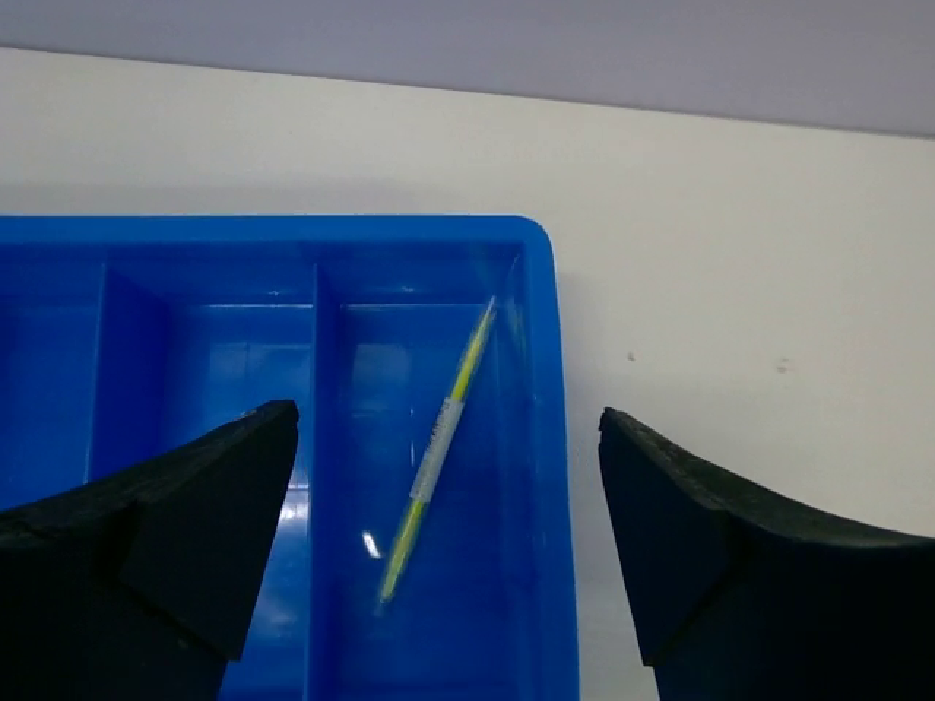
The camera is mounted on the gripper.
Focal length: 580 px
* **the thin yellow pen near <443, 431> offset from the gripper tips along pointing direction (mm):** 61
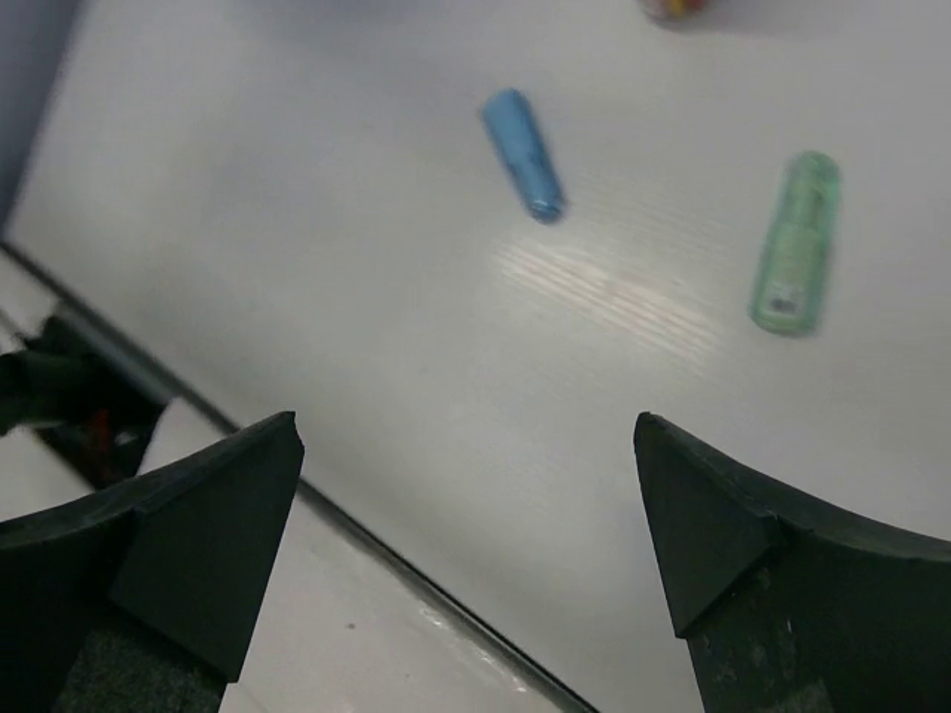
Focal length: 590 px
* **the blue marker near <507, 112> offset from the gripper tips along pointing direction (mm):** 245
